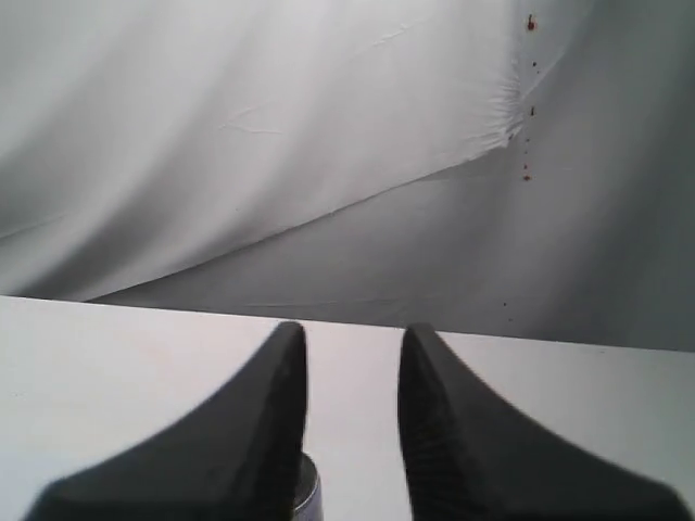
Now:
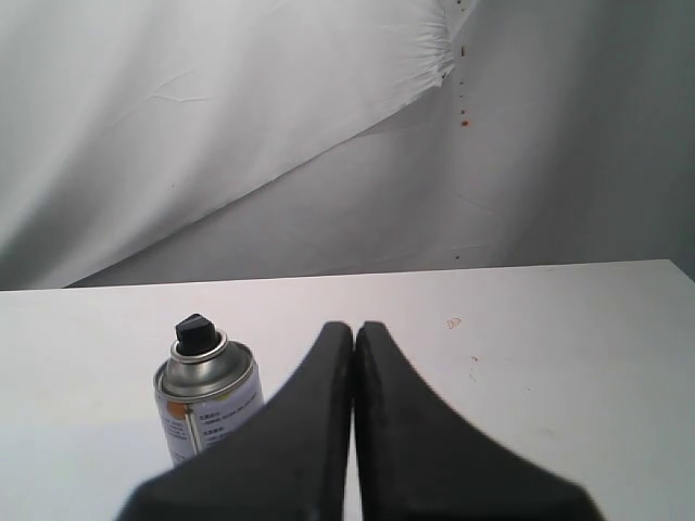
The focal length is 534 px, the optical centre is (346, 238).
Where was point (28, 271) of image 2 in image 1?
[95, 272]
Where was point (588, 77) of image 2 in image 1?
[658, 148]
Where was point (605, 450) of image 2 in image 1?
out of view
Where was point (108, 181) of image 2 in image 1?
[176, 199]
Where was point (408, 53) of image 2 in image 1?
[478, 109]
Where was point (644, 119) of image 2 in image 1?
out of view
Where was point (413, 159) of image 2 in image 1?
[470, 207]
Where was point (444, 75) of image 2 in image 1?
[511, 136]
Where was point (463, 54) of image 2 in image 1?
[532, 114]
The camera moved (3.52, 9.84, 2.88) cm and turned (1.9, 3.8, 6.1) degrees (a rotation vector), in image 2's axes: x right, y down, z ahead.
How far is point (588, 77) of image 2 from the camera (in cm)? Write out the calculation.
Same point in image 1: (658, 148)
Lens distortion: small
With the camera's turn undone = (658, 148) rotated by (-1.9, -3.8, -6.1) degrees = (601, 139)
Shift in y = 139 - 77 = 62 px
Pixels from centre = 139 - 238 = -99 px
Depth = (focal length × move down - pixels from centre × move ahead) / shift = (534 × 9.84 - (-99) × 2.88) / 62 = (5254.56 - (-285.12)) / 62 = 5539.68 / 62 = 89.3 cm
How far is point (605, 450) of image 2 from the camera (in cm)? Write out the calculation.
Same point in image 1: out of view, so can't triangulate
Depth by eye ≈ 40.1 cm
